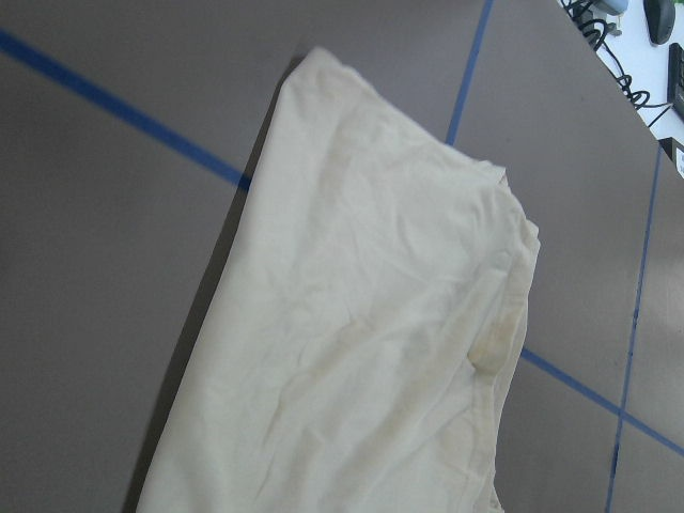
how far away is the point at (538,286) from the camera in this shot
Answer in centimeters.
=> 49.8 centimeters.
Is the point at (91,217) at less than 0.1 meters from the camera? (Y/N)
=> N.
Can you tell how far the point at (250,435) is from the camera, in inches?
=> 11.2 inches.
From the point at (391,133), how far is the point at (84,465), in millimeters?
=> 280 millimeters.
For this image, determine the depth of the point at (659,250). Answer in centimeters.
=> 69.8 centimeters.
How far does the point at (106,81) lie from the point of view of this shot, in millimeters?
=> 255 millimeters.
